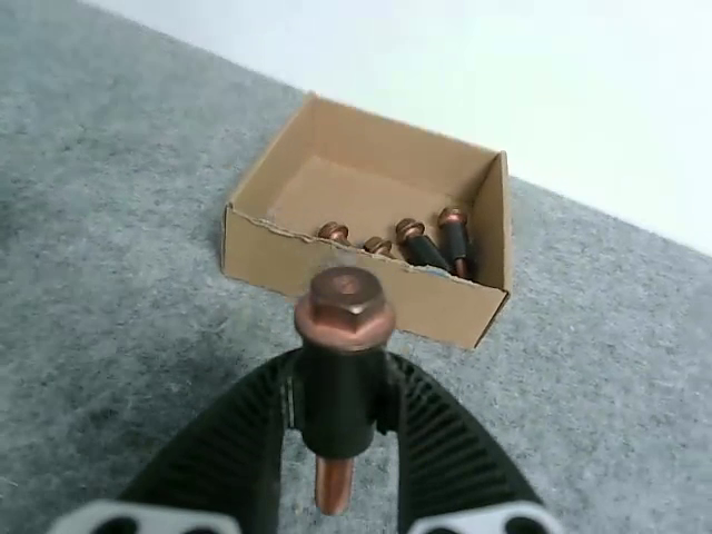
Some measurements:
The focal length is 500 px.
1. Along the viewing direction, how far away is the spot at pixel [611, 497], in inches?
9.5 inches
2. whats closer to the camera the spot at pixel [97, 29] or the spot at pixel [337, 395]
The spot at pixel [337, 395]
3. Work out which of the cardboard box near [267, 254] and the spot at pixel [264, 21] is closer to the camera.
The cardboard box near [267, 254]
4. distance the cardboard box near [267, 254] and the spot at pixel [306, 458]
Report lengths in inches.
4.1 inches
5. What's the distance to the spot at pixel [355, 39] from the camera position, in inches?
17.3 inches
